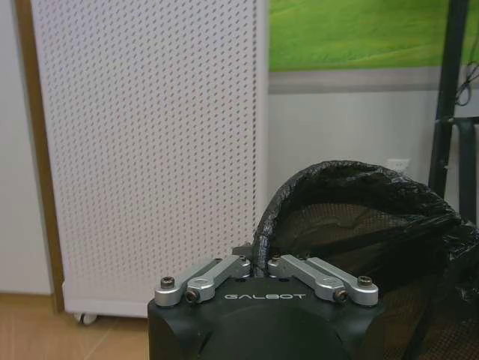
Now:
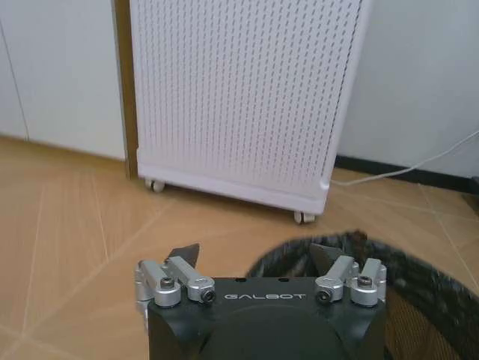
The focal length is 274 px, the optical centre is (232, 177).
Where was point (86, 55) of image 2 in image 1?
[4, 196]
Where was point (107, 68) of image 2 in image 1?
[28, 206]
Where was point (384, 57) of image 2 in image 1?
[295, 157]
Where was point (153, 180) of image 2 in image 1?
[82, 313]
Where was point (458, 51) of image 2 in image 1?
[350, 149]
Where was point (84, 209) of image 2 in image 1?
out of view
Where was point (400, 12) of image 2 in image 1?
[298, 123]
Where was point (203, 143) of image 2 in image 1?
[132, 271]
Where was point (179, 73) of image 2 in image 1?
[100, 209]
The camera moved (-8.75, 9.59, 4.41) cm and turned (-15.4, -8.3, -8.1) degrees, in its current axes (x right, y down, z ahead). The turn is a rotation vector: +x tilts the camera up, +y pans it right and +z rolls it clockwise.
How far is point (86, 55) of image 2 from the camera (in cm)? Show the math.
In image 1: (4, 196)
Lens distortion: small
Without the rotation = (4, 196) rotated by (15.4, 8.3, 8.1) degrees = (63, 96)
Disparity in y = 96 - 55 = 41 px
Pixels from centre = 96 - 177 = -81 px
Depth = (focal length * move down - pixels from centre * move ahead) / disparity = (274 * 9.59 - (-81) * 4.41) / 41 = (2627.66 - (-357.21)) / 41 = 2984.87 / 41 = 72.8 cm
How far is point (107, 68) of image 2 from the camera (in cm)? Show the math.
In image 1: (28, 206)
Lens distortion: small
Without the rotation = (28, 206) rotated by (15.4, 8.3, 8.1) degrees = (84, 108)
Disparity in y = 108 - 68 = 40 px
Pixels from centre = 108 - 177 = -69 px
Depth = (focal length * move down - pixels from centre * move ahead) / disparity = (274 * 9.59 - (-69) * 4.41) / 40 = (2627.66 - (-304.29)) / 40 = 2931.95 / 40 = 73.3 cm
